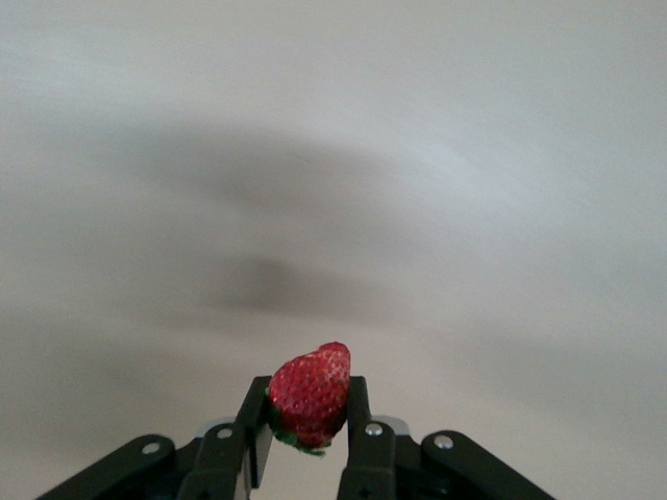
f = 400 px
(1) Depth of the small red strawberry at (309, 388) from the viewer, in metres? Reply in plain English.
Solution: In camera coordinates, the small red strawberry at (309, 388) has a depth of 0.137 metres.
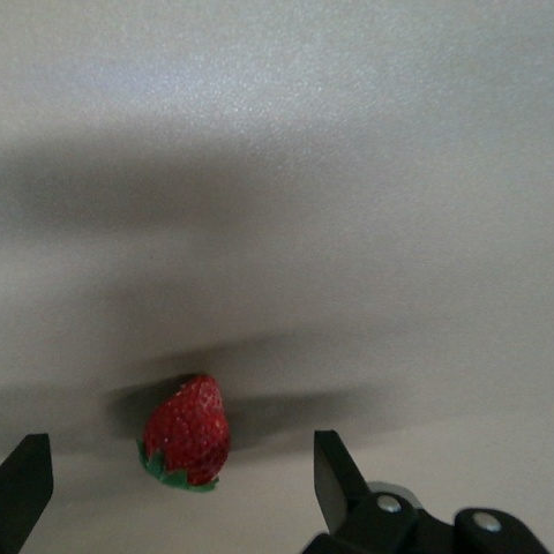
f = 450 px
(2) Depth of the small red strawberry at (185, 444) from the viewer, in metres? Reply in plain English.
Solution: In camera coordinates, the small red strawberry at (185, 444) has a depth of 0.154 metres.
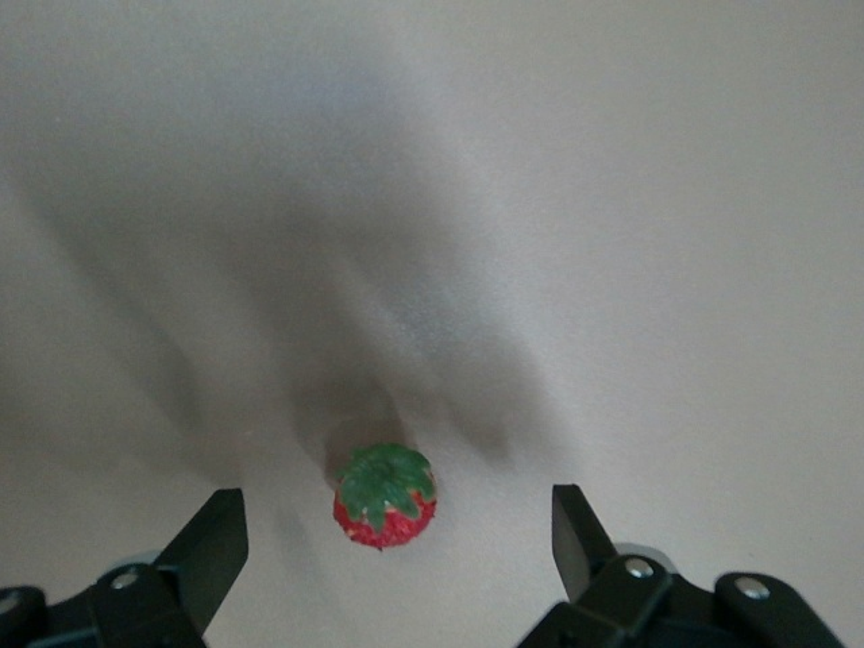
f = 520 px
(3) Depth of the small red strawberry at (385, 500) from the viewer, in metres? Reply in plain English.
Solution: In camera coordinates, the small red strawberry at (385, 500) has a depth of 0.149 metres.
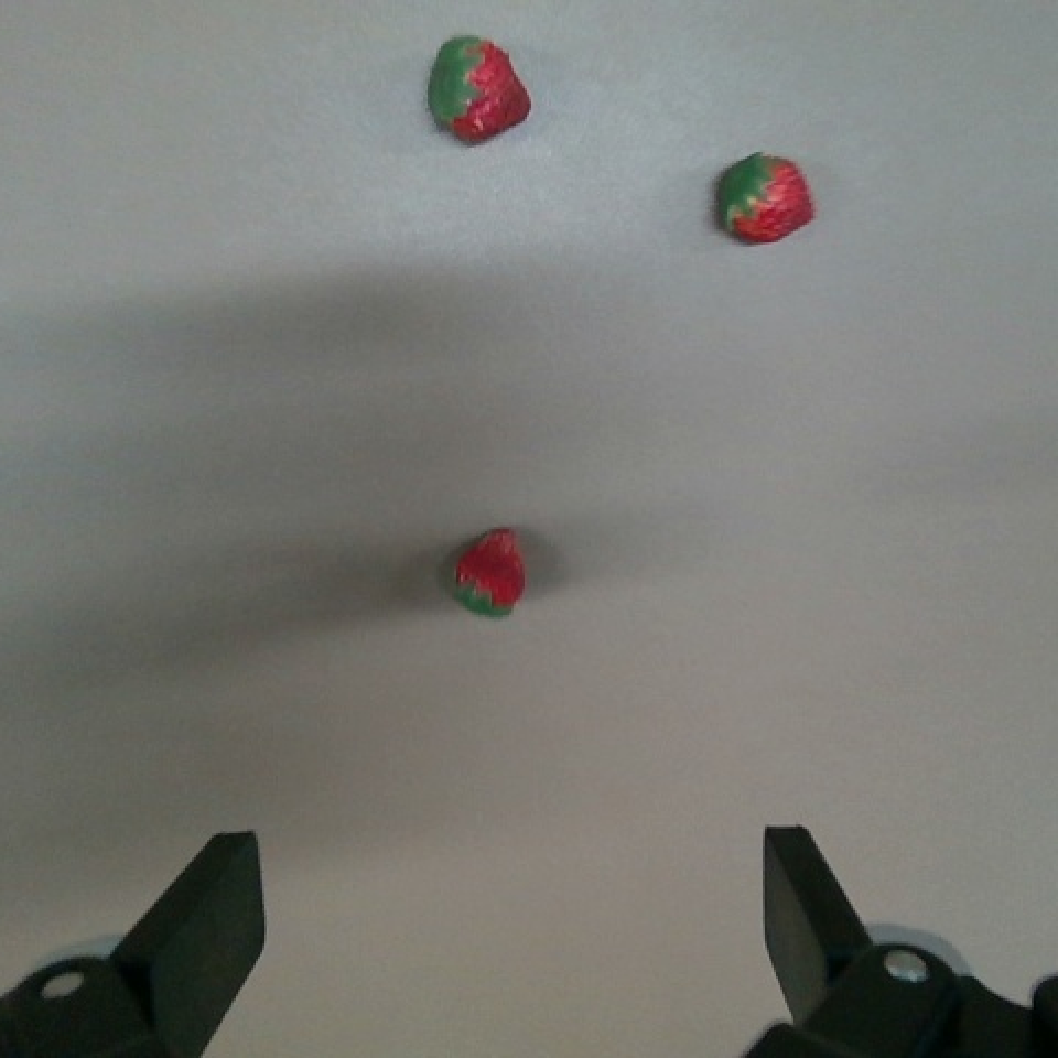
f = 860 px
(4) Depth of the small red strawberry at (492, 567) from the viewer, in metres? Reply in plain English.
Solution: In camera coordinates, the small red strawberry at (492, 567) has a depth of 0.360 metres.
